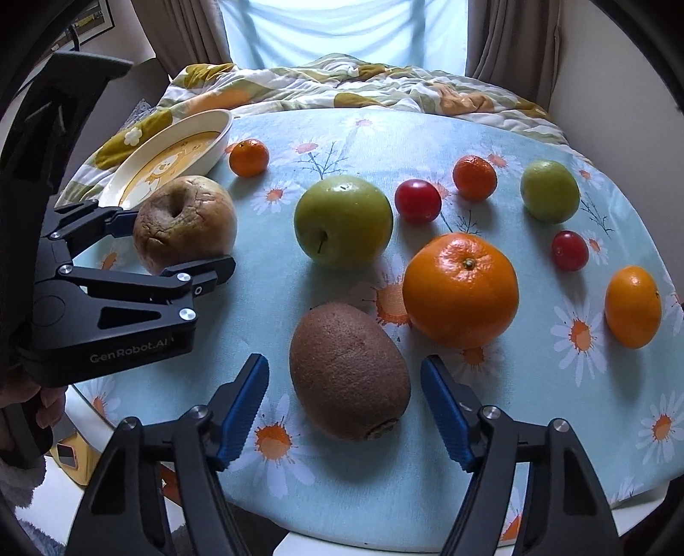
Of the spot at pixel [256, 305] and the spot at pixel [363, 403], the one farther from the camera is the spot at pixel [256, 305].
The spot at pixel [236, 506] is at a depth of 9.7 centimeters.
The camera depth at the spot at pixel [275, 75] is 67.0 centimeters.
